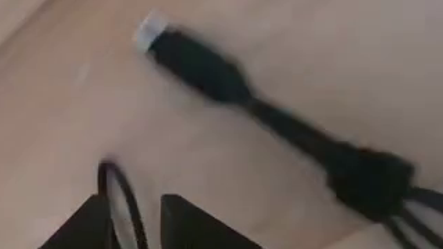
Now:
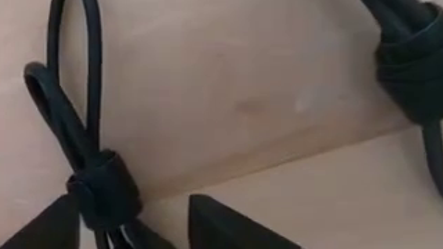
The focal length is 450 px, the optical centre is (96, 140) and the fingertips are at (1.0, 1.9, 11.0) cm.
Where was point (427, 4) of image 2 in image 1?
[340, 144]
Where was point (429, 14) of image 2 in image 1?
[342, 150]
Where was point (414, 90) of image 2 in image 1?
[357, 198]
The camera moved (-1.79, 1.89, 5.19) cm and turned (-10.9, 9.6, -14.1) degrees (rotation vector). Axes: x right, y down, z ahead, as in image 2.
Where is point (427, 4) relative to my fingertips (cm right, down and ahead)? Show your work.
Match in image 1: (340, 144)
Lens distortion: small
Corrected for the turn = (340, 144) rotated by (10.9, -9.6, 14.1) degrees = (254, 108)
Parallax in x = 254 - 427 = -173 px
Pixels from centre = 254 - 96 = 158 px
Depth = (focal length * move right - pixels from centre * move ahead) / parallax = (450 * (-1.79) - 158 * 5.19) / (-173) = (-805.5 - 820.02) / (-173) = -1625.52 / (-173) = 9.4 cm
Right of the camera = (x - centre x) * depth / focal length = (427 - 96) * 9.4 / 450 = 6.9 cm
Down from the camera = (y - centre y) * depth / focal length = (4 - 140) * 9.4 / 450 = -2.8 cm
From the fingertips = (right, down, depth) - fingertips = (6.9, -2.8, 9.4) - (1.0, 1.9, 11.0) = (5.9, -4.7, -1.6) cm
Between the fingers? no
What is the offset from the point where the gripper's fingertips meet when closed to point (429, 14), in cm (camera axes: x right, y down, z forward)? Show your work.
Match in image 1: (342, 150)
Lens distortion: small
Corrected for the turn = (342, 150) rotated by (10.9, -9.6, 14.1) degrees = (254, 114)
Parallax in x = 254 - 429 = -175 px
Pixels from centre = 254 - 96 = 158 px
Depth = (focal length * move right - pixels from centre * move ahead) / parallax = (450 * (-1.79) - 158 * 5.19) / (-175) = (-805.5 - 820.02) / (-175) = -1625.52 / (-175) = 9.3 cm
Right of the camera = (x - centre x) * depth / focal length = (429 - 96) * 9.3 / 450 = 6.9 cm
Down from the camera = (y - centre y) * depth / focal length = (14 - 140) * 9.3 / 450 = -2.6 cm
From the fingertips = (right, down, depth) - fingertips = (6.9, -2.6, 9.3) - (1.0, 1.9, 11.0) = (5.9, -4.5, -1.7) cm
Between the fingers? no
